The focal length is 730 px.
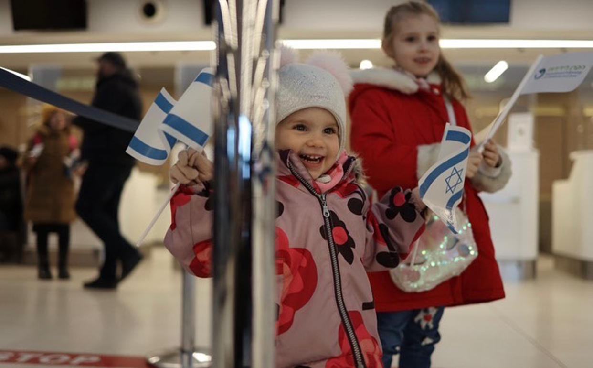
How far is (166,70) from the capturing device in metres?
10.3

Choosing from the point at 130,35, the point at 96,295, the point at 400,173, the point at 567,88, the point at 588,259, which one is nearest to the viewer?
the point at 567,88

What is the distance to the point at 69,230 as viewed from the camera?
18.3ft

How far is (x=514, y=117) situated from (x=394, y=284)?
4788 millimetres

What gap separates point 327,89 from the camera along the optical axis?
1.38 metres

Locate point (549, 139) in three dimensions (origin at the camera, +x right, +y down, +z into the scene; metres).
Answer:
(3.16, -0.55, 9.13)

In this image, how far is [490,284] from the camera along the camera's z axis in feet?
6.05

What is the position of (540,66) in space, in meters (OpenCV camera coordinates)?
(0.51, -0.24, 1.52)

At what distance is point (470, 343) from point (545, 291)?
195 cm

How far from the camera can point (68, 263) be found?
6480 mm

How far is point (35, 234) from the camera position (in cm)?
574

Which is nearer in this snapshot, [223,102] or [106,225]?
[223,102]

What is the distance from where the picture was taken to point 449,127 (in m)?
1.27

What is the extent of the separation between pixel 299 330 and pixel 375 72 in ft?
2.84

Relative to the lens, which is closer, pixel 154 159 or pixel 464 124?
pixel 154 159

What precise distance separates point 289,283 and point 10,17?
299 inches

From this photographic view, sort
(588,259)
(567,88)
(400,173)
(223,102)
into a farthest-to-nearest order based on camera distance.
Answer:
1. (588,259)
2. (400,173)
3. (567,88)
4. (223,102)

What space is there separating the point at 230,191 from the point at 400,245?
83 cm

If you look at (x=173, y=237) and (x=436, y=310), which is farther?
(x=436, y=310)

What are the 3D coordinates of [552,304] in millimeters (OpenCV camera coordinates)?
(1494, 704, 4270)

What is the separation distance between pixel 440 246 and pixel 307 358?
65 cm

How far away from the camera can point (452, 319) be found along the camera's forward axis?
3.78m

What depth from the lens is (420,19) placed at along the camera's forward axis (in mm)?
1912
